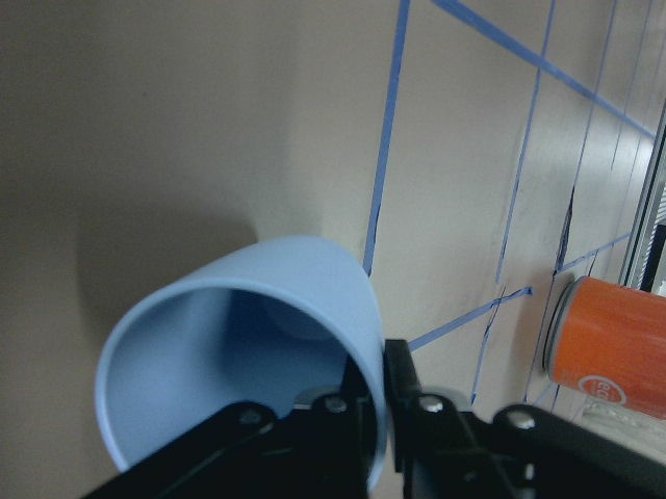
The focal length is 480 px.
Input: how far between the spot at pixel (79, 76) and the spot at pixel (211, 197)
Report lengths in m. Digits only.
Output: 0.063
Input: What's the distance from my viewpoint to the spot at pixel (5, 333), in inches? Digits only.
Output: 5.7
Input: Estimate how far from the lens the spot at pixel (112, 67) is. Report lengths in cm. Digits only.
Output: 15.2
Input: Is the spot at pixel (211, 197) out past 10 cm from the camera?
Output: yes
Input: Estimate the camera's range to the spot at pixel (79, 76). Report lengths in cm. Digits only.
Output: 14.5
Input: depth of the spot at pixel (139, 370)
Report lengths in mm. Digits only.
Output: 148
